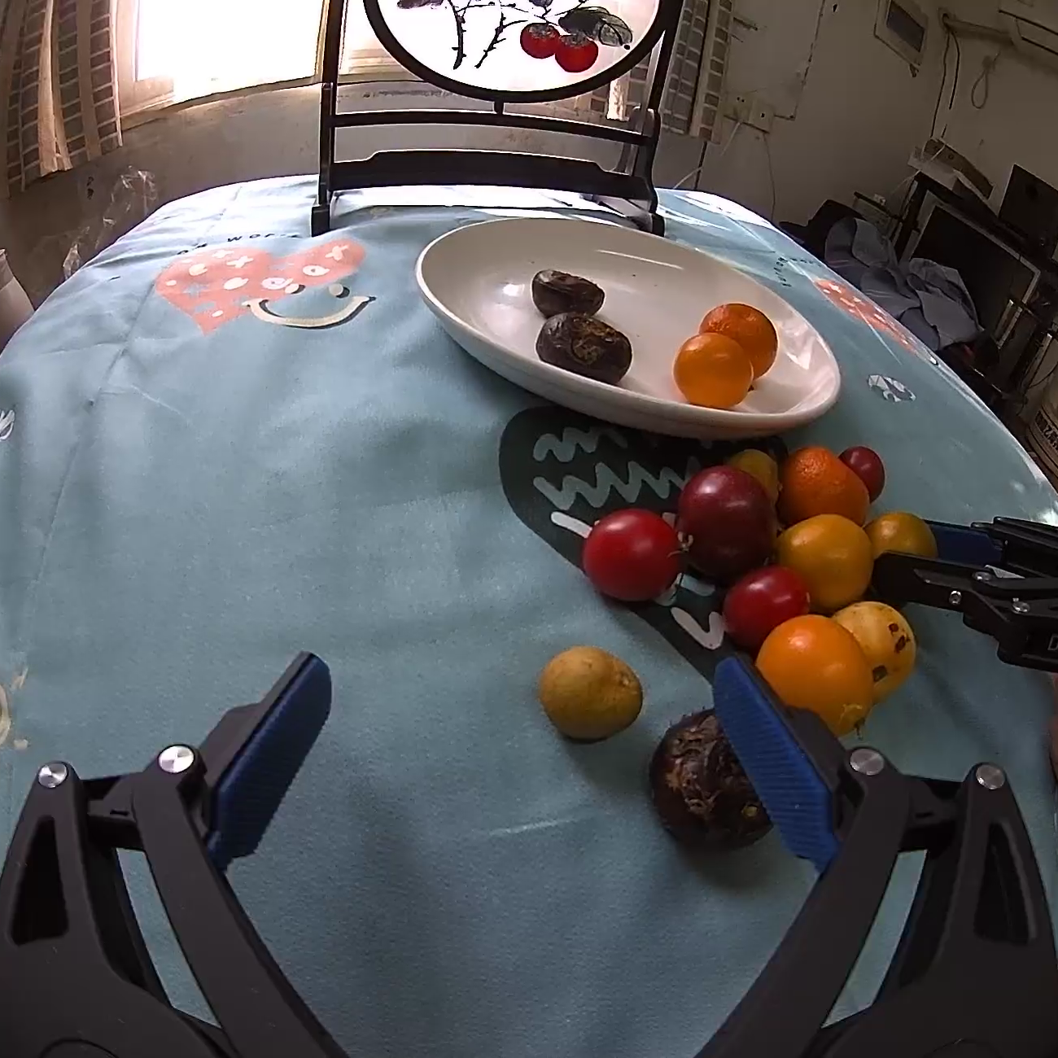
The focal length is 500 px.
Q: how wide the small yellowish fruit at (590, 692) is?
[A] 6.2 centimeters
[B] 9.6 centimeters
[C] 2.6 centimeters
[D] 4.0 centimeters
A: C
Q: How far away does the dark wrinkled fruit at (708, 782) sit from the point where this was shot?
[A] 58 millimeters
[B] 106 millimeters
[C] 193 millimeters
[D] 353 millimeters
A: B
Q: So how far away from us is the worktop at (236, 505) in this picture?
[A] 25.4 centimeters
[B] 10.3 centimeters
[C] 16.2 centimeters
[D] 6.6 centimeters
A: C
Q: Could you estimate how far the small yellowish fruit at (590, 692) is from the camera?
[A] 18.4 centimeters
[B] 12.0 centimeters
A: B
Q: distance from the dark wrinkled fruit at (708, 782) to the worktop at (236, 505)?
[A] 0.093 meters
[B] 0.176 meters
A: B
